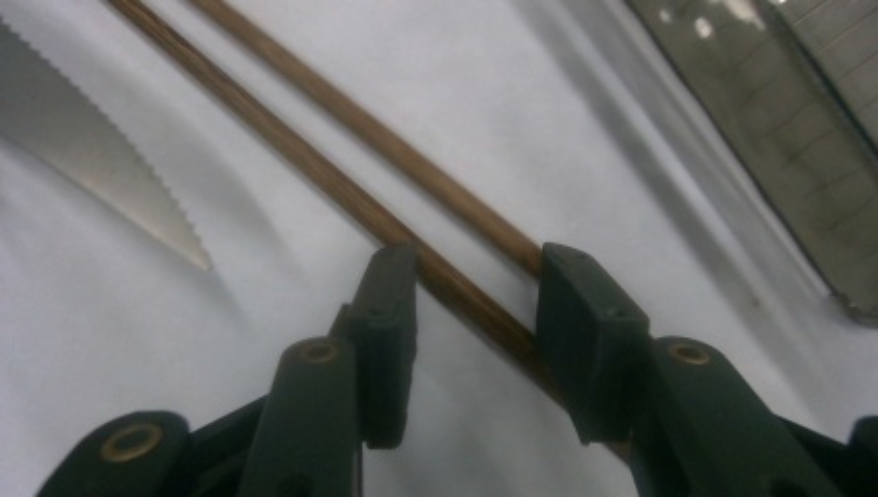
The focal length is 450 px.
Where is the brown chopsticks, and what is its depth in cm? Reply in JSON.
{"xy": [342, 187], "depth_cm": 11.3}
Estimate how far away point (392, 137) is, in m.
0.115
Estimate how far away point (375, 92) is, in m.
0.118
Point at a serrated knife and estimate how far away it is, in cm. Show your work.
Pixel: (94, 156)
Edge pixels: (75, 182), (119, 132)
Span in pixels = √((119 - 75)² + (182 - 132)²) = 67 px
True span ≈ 1.3 cm
Depth = focal length · true span / span in pixels = 450 · 1.3 / 67 = 8.7 cm
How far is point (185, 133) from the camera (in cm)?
11.2
